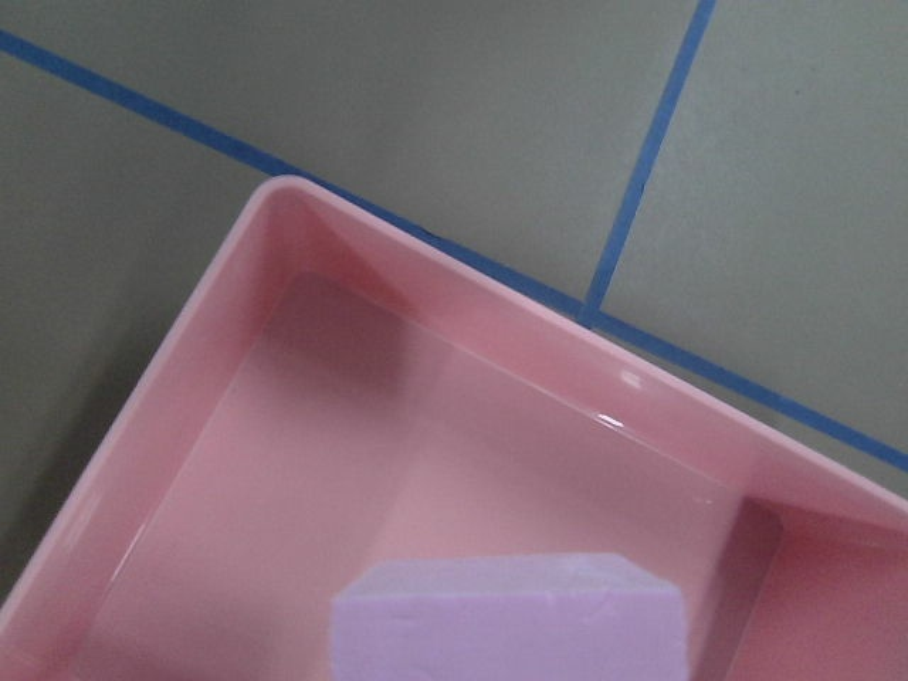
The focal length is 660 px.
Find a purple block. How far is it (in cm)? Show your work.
Pixel: (556, 616)
Edges: (332, 617), (684, 617)
Apparent size = 684 - 332 = 352 px
Actual size ~ 5.8 cm
Distance = focal length * actual size / apparent size = 660 * 5.8 / 352 = 10.9 cm
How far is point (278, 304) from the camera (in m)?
0.334
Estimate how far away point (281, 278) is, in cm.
31.9
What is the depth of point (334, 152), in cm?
35.2
